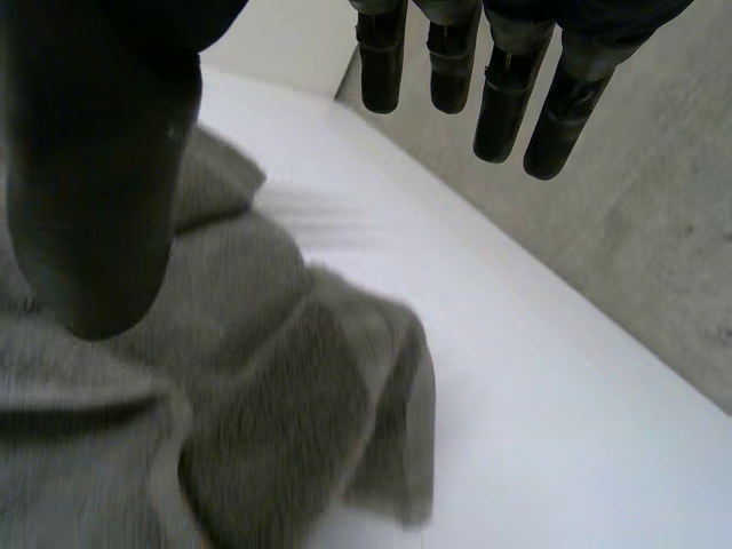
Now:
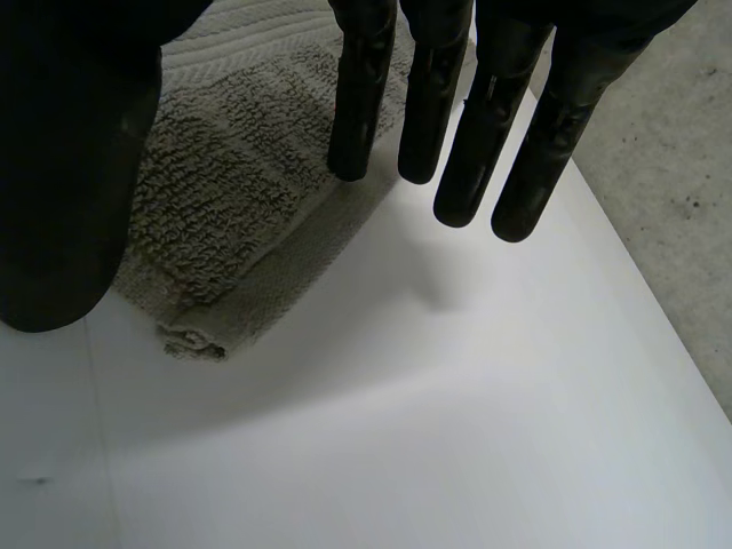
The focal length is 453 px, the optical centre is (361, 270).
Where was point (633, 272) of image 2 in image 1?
[708, 411]
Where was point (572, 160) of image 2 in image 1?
[605, 316]
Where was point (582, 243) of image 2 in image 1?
[671, 428]
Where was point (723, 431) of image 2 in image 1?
out of view
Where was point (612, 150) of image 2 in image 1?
[635, 301]
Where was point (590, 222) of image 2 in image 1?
[657, 387]
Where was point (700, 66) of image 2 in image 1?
[678, 227]
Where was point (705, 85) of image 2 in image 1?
[689, 240]
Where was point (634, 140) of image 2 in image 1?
[650, 290]
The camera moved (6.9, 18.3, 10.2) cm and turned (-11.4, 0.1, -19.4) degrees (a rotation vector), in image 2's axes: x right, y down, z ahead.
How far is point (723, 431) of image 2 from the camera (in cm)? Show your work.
Match in image 1: out of view, so can't triangulate
Depth ≈ 39.3 cm
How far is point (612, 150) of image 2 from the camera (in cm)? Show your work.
Match in image 1: (635, 301)
Lens distortion: small
Without the rotation = (635, 301) rotated by (11.4, -0.1, 19.4) degrees = (620, 301)
Shift in y = 301 - 150 = 151 px
Pixels from centre = 301 - 270 = 31 px
Depth = (focal length · move down - pixels from centre · move ahead) / shift = (453 · 18.3 - 31 · 10.2) / 151 = (8289.9 - 316.2) / 151 = 7973.7 / 151 = 52.8 cm
